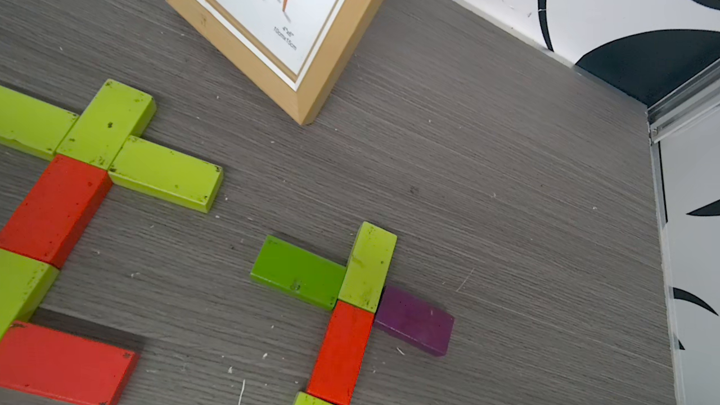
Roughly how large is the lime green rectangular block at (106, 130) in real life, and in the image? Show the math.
True size ≈ 5.7 cm
Edges: (83, 161), (137, 89)
Size in the image = √((137 - 83)² + (161 - 89)²) = 90 px
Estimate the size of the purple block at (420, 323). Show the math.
True size ≈ 5.9 cm
Edges: (379, 303), (449, 338)
Size in the image = √((449 - 379)² + (338 - 303)²) = 78 px
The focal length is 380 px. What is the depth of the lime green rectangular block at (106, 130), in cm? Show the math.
Depth = focal length · true size / size in the image = 380 · 5.7 / 90 = 24.1 cm
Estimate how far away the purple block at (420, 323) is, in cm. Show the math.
Depth = focal length · true size / size in the image = 380 · 5.9 / 78 = 28.7 cm
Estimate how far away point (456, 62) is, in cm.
41.1
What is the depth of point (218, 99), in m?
0.30
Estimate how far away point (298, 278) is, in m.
0.26
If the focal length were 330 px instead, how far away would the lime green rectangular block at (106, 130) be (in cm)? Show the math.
Depth = focal length · true size / size in the image = 330 · 5.7 / 90 = 20.9 cm
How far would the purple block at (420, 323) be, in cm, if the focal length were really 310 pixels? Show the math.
Depth = focal length · true size / size in the image = 310 · 5.9 / 78 = 23.4 cm
